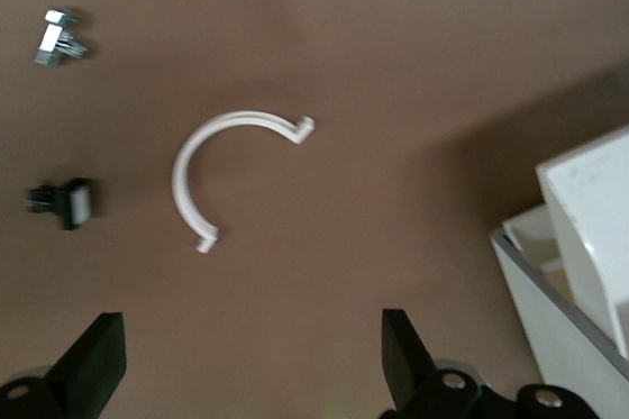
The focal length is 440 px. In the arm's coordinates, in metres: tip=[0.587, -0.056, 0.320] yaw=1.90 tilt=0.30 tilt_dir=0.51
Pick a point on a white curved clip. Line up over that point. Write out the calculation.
White curved clip: at (182, 175)
Going straight down, the gripper lands at: (255, 100)
Error right in the image ≈ -0.084 m
Error up in the image ≈ -0.079 m
Image right, in the arm's axes = (cos(yaw), sin(yaw)) = (cos(1.90), sin(1.90)) = (-0.323, 0.946)
Image up, in the arm's axes = (-sin(yaw), cos(yaw)) = (-0.946, -0.323)
Move = error right · image right + error up · image up = -0.084 · (-0.323, 0.946) + (-0.079) · (-0.946, -0.323) = (0.102, -0.054) m
Target = tip + move = (0.587, -0.056) + (0.102, -0.054) = (0.689, -0.110) m
Length of the move = √(0.102² + (-0.054)²) = 0.115 m
Already lined up (within 0.02 m)? 0.115 ≥ 0.02, so no
